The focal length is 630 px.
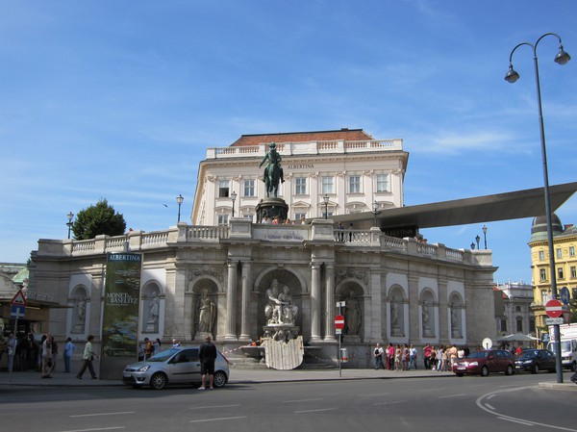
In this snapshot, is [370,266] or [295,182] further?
[295,182]

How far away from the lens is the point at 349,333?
123 ft

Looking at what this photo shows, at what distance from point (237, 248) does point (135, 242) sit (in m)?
7.27

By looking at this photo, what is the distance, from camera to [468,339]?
43844 mm

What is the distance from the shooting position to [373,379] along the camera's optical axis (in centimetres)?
2862

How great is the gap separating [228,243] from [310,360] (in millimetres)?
7852

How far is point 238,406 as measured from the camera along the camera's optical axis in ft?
50.8

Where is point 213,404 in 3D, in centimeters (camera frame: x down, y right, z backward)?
(477, -191, -1591)

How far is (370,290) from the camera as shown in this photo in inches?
1478

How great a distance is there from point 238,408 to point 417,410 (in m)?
4.32

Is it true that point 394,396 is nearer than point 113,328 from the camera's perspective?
Yes

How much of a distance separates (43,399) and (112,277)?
8.83 metres

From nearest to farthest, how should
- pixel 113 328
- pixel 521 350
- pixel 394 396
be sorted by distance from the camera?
pixel 394 396 → pixel 113 328 → pixel 521 350

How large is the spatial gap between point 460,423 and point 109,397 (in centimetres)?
989

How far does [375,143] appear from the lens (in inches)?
2854

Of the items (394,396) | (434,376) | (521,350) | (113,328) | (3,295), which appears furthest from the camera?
(3,295)

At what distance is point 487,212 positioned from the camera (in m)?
46.6

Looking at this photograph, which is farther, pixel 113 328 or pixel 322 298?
pixel 322 298

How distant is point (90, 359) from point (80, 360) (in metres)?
13.8

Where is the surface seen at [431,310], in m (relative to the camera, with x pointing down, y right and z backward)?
(6.27, 9.50, -41.88)

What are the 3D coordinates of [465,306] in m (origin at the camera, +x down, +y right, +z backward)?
(6.36, 12.48, -44.28)

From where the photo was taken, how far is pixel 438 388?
75.7ft

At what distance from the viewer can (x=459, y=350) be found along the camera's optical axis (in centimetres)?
4006
